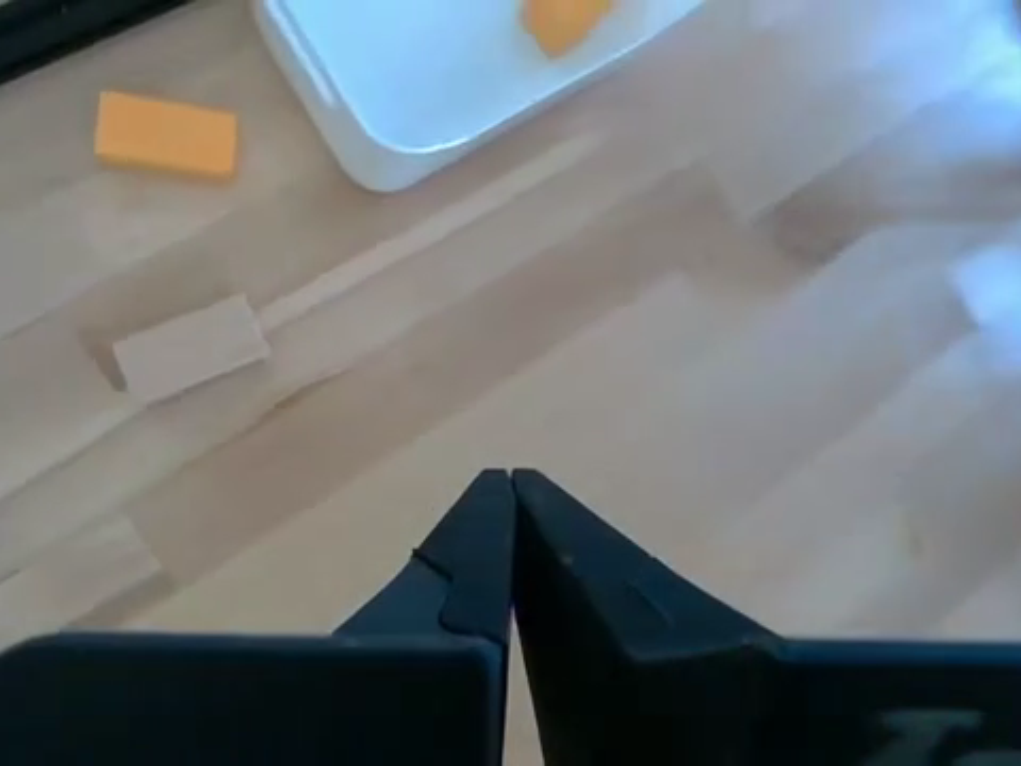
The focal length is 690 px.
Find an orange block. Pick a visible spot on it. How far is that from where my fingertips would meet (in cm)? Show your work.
Where the fingertips would meet: at (504, 511), depth ≈ 11.0 cm
Orange block: at (158, 135), depth ≈ 32.1 cm
Forward = object depth − fingertip depth = 32.1 − 11.0 = 21.1 cm
Right of the fingertips ≈ -14.2 cm
Down from the fingertips ≈ -13.9 cm
Distance = √(forward² + right² + down²) = √(21.1² + (-14.2)² + (-13.9)²) = 29.0 cm
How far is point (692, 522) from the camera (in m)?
0.395
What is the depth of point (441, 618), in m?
0.063
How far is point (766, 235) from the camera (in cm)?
41.7
